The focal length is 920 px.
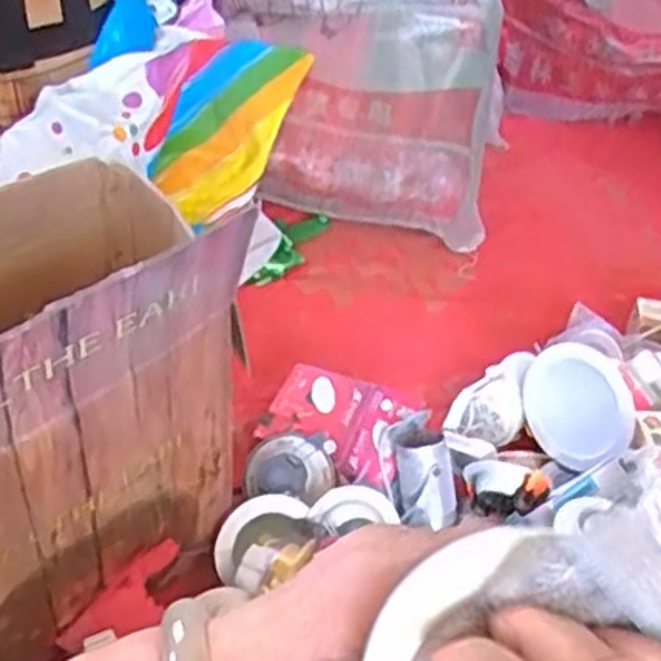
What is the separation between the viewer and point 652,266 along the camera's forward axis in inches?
56.32

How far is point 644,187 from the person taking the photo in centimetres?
161.7

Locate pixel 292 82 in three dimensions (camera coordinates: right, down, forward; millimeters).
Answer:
(-53, -345, 1303)

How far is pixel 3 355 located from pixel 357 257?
2.710ft

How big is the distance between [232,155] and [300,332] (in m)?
0.279

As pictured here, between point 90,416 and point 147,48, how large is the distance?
2.568 feet

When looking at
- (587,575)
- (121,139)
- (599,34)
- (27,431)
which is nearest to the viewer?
(587,575)

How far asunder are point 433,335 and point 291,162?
0.308 metres

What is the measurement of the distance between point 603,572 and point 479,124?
1168 mm

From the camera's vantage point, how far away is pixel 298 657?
0.900 feet

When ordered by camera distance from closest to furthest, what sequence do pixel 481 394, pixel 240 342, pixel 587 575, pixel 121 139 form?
1. pixel 587 575
2. pixel 240 342
3. pixel 481 394
4. pixel 121 139

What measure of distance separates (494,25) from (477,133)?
15.5cm

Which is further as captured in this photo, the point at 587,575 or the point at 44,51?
the point at 44,51

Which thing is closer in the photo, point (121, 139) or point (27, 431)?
point (27, 431)

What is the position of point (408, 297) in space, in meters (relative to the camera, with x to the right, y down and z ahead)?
(0.108, -0.046, 1.281)

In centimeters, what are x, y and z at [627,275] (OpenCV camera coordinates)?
(45.2, -8.3, 140.3)

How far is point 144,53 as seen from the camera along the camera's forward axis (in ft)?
4.081

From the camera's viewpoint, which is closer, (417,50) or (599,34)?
(417,50)

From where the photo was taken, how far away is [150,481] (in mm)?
737

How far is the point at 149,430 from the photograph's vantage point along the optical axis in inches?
27.43

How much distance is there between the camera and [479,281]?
1.320 m

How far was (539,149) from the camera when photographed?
65.08 inches

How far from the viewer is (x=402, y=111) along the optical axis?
1306 mm
